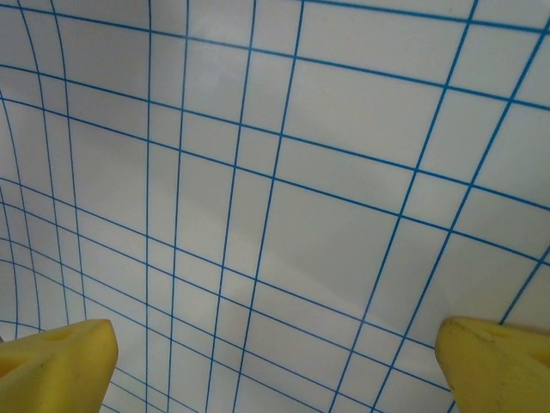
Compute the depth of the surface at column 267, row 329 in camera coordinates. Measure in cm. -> 11.5 cm
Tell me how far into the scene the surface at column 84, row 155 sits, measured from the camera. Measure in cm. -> 12.5 cm
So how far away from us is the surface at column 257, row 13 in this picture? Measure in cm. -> 8.6 cm
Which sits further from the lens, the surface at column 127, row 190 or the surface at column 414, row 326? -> the surface at column 127, row 190
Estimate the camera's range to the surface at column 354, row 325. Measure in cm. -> 10.2 cm
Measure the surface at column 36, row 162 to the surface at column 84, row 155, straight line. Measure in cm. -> 3.0 cm
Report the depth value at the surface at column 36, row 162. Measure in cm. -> 13.7 cm
